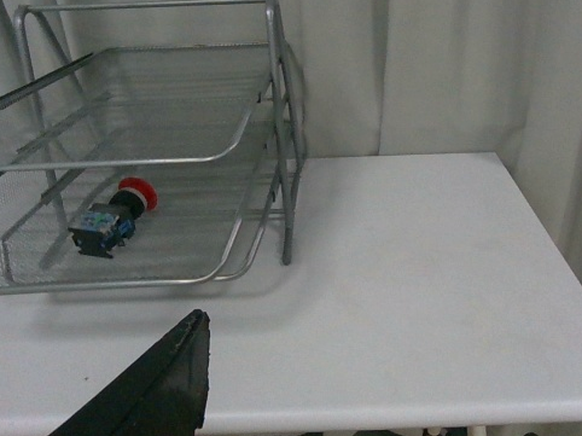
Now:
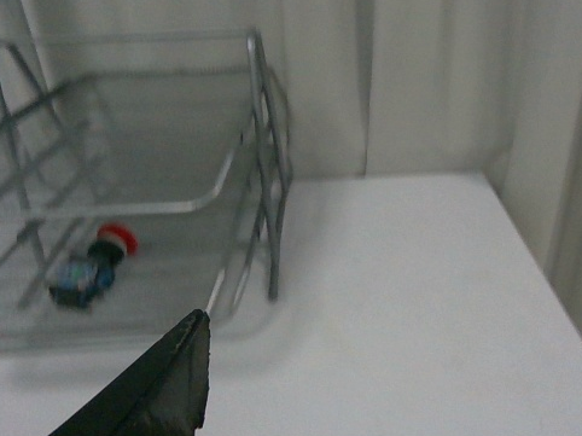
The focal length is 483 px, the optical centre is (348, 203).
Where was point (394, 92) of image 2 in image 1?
[408, 68]
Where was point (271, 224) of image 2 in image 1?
[285, 192]
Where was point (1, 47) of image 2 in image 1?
[30, 14]
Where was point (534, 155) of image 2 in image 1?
[547, 132]
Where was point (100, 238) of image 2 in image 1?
[121, 189]
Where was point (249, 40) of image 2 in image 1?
[268, 8]
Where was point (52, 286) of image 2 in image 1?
[75, 229]
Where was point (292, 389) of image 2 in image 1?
[304, 342]
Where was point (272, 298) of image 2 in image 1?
[285, 262]
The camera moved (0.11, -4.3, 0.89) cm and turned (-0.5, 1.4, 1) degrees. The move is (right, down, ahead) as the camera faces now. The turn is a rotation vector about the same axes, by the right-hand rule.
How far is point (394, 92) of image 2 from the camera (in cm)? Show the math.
Same point in image 1: (408, 68)
Lens distortion: small
With the camera's turn undone = (408, 68) rotated by (0.5, -1.4, -1) degrees = (394, 63)
Shift in y = 63 - 92 = -29 px
Pixels from centre = 63 - 203 = -140 px
Depth = (focal length * move down - pixels from centre * move ahead) / shift = (483 * (-4.3) - (-140) * 0.89) / (-29) = (-2076.9 - (-124.6)) / (-29) = -1952.3 / (-29) = 67.3 cm
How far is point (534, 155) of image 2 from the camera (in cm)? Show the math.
Same point in image 1: (547, 132)
Lens distortion: small
With the camera's turn undone = (547, 132) rotated by (0.5, -1.4, -1) degrees = (532, 125)
Shift in y = 125 - 155 = -30 px
Pixels from centre = 125 - 203 = -78 px
Depth = (focal length * move down - pixels from centre * move ahead) / shift = (483 * (-4.3) - (-78) * 0.89) / (-30) = (-2076.9 - (-69.42)) / (-30) = -2007.48 / (-30) = 66.9 cm
